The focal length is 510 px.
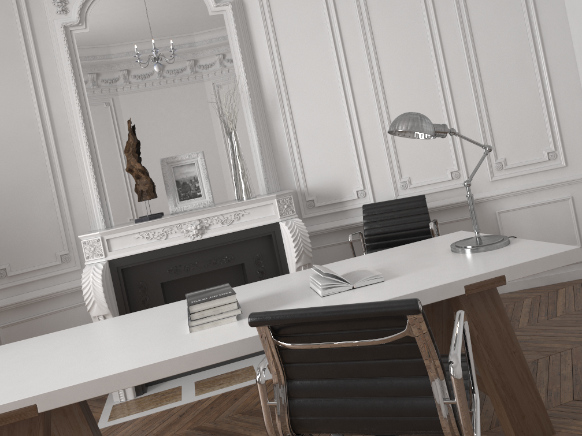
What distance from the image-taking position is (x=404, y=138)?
13.2 feet

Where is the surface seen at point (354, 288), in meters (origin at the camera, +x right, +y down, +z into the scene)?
(0.27, 0.29, 2.17)

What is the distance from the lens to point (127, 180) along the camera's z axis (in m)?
3.83

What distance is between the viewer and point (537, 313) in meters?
3.52

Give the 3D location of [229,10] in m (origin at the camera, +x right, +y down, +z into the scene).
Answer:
(-0.48, -1.63, 3.89)

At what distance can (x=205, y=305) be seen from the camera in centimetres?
202

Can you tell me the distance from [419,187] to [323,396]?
283 centimetres

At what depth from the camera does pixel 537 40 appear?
153 inches

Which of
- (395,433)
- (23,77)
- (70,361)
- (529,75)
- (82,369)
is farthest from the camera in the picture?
(529,75)

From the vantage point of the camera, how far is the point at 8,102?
3584mm

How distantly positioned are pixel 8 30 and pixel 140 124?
1122mm

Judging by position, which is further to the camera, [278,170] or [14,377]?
[278,170]

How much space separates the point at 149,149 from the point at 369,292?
241 cm

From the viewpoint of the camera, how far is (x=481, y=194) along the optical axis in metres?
4.02

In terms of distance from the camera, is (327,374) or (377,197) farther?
(377,197)

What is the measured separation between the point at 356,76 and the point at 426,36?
64 centimetres

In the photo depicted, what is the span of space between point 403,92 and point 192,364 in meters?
2.93

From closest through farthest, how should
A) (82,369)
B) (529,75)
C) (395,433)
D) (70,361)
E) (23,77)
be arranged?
1. (395,433)
2. (82,369)
3. (70,361)
4. (23,77)
5. (529,75)

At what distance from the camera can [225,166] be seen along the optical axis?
3978 millimetres

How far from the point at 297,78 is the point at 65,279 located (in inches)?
91.2

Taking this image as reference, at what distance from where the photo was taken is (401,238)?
3744 millimetres

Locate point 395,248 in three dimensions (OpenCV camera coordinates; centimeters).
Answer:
(58, 17, 284)

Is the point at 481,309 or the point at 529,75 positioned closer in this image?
the point at 481,309
